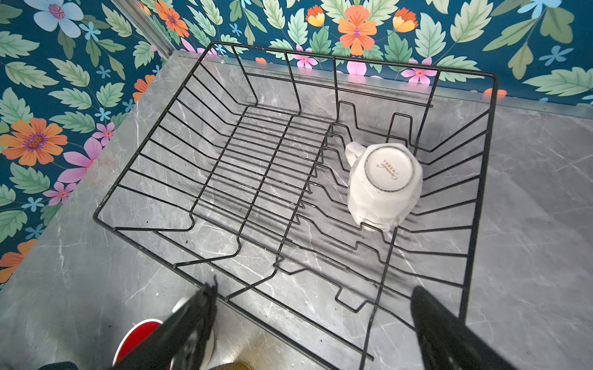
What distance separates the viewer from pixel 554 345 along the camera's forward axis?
23.2 centimetres

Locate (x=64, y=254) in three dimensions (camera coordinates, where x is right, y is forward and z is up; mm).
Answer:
(-511, 430, -148)

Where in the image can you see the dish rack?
(352, 60)

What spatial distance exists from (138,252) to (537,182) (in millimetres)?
667

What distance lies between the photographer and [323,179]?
36.6 centimetres

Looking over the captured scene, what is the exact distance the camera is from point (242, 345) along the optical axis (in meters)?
0.299

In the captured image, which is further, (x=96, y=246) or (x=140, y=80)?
(x=140, y=80)

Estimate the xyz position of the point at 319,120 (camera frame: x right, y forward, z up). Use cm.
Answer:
(1.7, 37.6, 9.8)

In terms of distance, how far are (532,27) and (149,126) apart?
74.7 cm

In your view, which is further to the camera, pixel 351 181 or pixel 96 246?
pixel 96 246

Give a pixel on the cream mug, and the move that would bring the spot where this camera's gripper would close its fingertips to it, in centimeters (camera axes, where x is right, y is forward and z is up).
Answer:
(381, 186), offset (6.8, 10.3, 4.3)

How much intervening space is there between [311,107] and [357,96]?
95mm

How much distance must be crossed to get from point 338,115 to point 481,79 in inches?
9.90

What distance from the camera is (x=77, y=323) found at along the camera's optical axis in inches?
14.46

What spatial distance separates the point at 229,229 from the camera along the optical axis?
1.210ft

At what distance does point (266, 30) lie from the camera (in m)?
0.454

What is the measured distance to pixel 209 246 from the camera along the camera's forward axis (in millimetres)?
366

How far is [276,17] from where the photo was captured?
41.7 centimetres

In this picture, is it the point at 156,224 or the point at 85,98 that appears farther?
the point at 85,98
